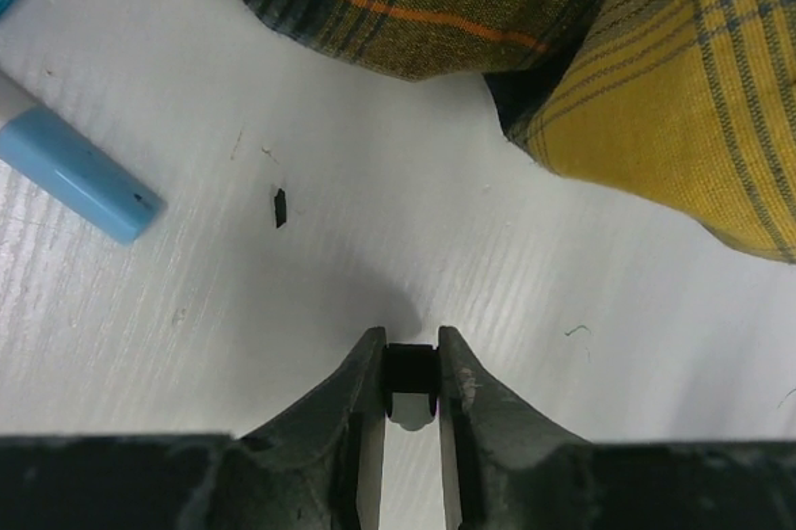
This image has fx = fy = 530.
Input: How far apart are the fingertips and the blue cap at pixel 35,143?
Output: Approx. 9.7cm
